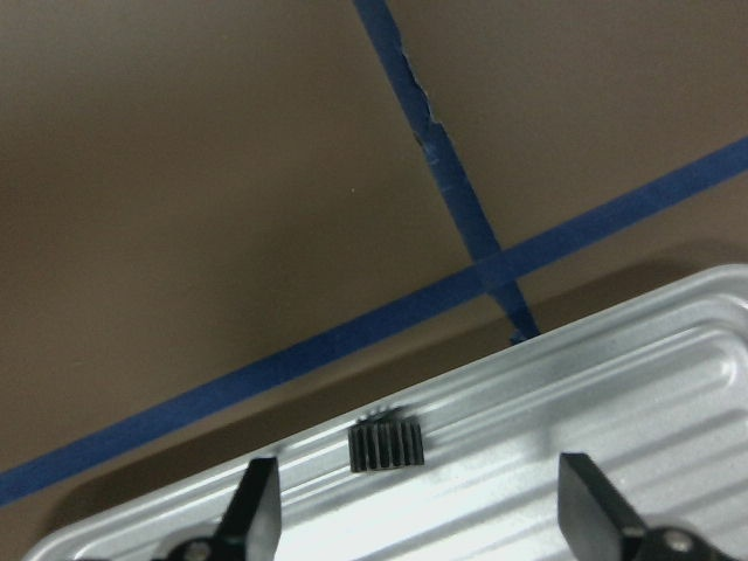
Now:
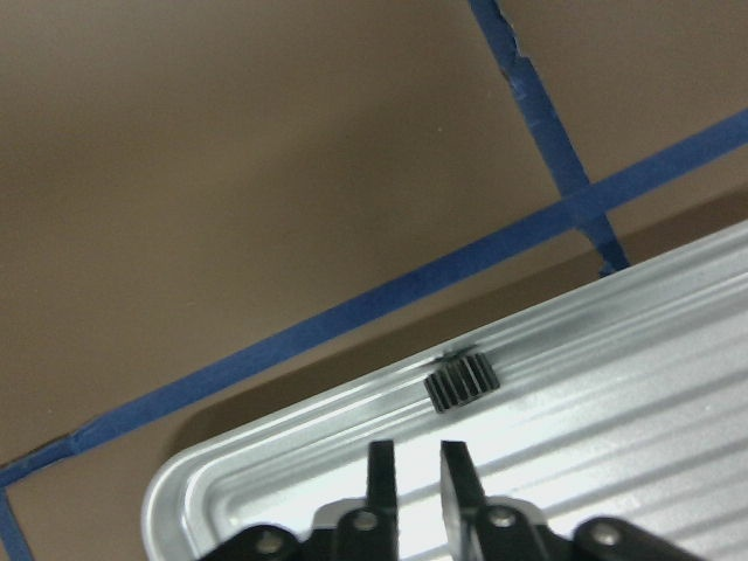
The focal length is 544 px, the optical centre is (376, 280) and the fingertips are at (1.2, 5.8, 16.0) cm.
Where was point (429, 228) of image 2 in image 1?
[340, 289]
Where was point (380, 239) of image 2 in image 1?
[288, 299]
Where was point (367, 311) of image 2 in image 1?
[272, 375]
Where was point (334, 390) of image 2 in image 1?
[239, 460]
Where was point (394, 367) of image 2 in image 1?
[308, 433]
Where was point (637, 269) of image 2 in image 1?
[550, 336]
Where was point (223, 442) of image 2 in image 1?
[104, 521]
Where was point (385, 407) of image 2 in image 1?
[302, 475]
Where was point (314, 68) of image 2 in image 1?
[228, 125]
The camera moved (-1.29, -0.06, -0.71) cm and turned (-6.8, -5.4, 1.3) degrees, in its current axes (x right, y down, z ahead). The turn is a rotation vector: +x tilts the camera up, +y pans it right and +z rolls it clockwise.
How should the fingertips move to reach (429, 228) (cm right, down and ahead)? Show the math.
Match in image 1: (340, 289)
Lens distortion: small
Without the rotation = (340, 289) rotated by (6.8, 5.4, -1.3) degrees = (391, 224)
Parallax in x = 391 - 429 = -38 px
Pixels from centre = 391 - 376 = 15 px
Depth = (focal length · move right - pixels from centre · move ahead) / parallax = (544 · (-1.29) - 15 · (-0.71)) / (-38) = (-701.76 - (-10.65)) / (-38) = -691.11 / (-38) = 18.2 cm
Right of the camera = (x - centre x) · depth / focal length = (429 - 376) · 18.2 / 544 = 1.8 cm
Down from the camera = (y - centre y) · depth / focal length = (228 - 280) · 18.2 / 544 = -1.7 cm
From the fingertips = (right, down, depth) - fingertips = (1.8, -1.7, 18.2) - (1.2, 5.8, 16.0) = (0.6, -7.5, 2.2) cm
If I closed now, would that point be between the fingertips? no
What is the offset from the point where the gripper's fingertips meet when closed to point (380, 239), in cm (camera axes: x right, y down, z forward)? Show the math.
Match in image 1: (288, 299)
Lens distortion: small
Without the rotation = (288, 299) rotated by (6.8, 5.4, -1.3) degrees = (340, 236)
Parallax in x = 340 - 380 = -40 px
Pixels from centre = 340 - 376 = -36 px
Depth = (focal length · move right - pixels from centre · move ahead) / parallax = (544 · (-1.29) - (-36) · (-0.71)) / (-40) = (-701.76 - 25.56) / (-40) = -727.32 / (-40) = 18.2 cm
Right of the camera = (x - centre x) · depth / focal length = (380 - 376) · 18.2 / 544 = 0.1 cm
Down from the camera = (y - centre y) · depth / focal length = (239 - 280) · 18.2 / 544 = -1.4 cm
From the fingertips = (right, down, depth) - fingertips = (0.1, -1.4, 18.2) - (1.2, 5.8, 16.0) = (-1.1, -7.2, 2.2) cm
If I closed now, would that point be between the fingertips? no
